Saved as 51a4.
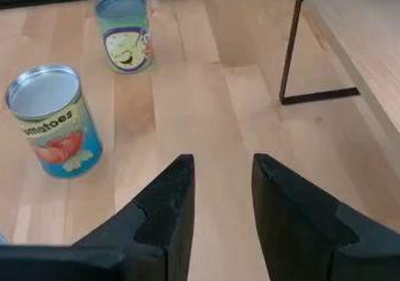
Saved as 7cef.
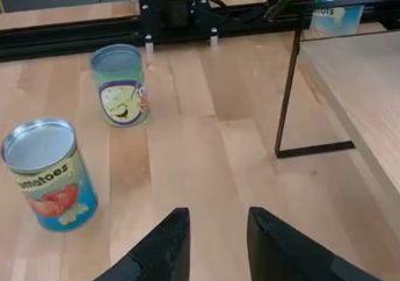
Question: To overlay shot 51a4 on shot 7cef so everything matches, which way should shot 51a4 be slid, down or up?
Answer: down

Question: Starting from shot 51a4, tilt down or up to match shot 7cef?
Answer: up

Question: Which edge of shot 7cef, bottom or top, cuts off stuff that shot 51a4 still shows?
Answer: bottom

